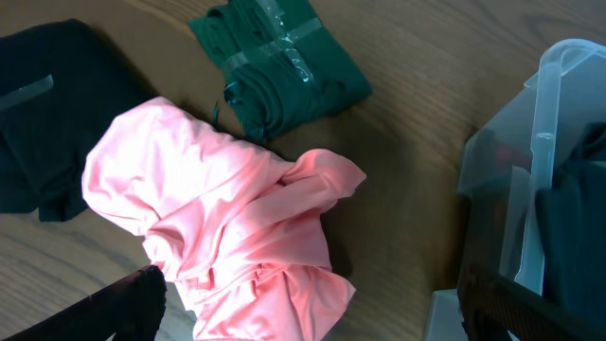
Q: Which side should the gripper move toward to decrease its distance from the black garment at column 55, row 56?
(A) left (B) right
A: A
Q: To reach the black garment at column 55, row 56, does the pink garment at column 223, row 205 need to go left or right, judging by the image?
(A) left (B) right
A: A
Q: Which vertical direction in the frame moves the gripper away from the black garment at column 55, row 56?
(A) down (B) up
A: A
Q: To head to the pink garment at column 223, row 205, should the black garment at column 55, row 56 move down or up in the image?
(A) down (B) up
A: A
